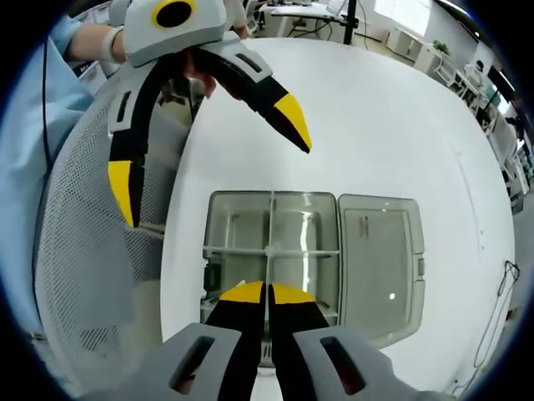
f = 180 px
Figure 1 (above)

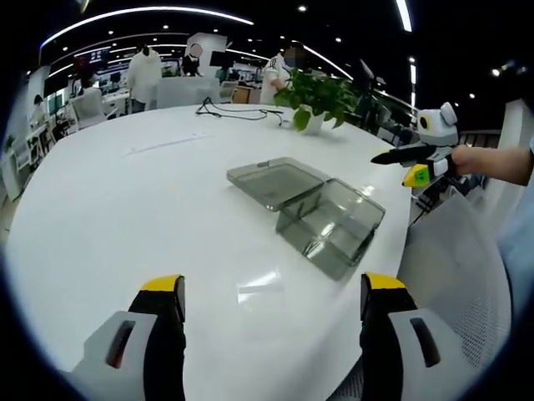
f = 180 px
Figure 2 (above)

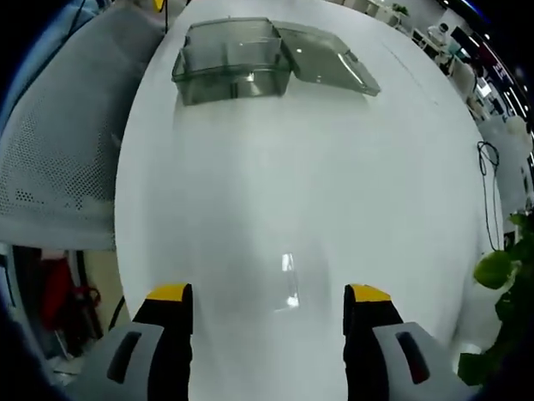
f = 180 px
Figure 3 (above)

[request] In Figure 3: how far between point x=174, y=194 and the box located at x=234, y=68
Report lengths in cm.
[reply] about 12.4 centimetres
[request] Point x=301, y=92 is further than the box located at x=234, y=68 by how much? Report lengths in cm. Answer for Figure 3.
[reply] about 6.0 centimetres
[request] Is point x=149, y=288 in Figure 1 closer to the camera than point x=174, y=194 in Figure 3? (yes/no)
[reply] no
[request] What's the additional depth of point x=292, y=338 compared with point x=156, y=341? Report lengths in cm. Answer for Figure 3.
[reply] about 8.4 centimetres
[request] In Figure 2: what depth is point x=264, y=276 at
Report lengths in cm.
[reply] about 18.6 centimetres
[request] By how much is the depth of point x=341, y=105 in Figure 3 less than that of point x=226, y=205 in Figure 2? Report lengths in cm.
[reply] 7.8 centimetres
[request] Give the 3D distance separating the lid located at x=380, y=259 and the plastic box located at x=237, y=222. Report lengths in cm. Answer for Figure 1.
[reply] about 16.1 centimetres
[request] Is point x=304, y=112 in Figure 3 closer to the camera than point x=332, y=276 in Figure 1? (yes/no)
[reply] no
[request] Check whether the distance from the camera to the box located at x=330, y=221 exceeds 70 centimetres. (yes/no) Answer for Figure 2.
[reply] no
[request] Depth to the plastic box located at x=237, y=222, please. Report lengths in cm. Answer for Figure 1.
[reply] about 19.9 centimetres
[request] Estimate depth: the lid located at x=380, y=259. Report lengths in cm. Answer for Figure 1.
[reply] about 15.0 centimetres
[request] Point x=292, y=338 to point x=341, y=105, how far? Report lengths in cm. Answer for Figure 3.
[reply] about 25.7 centimetres
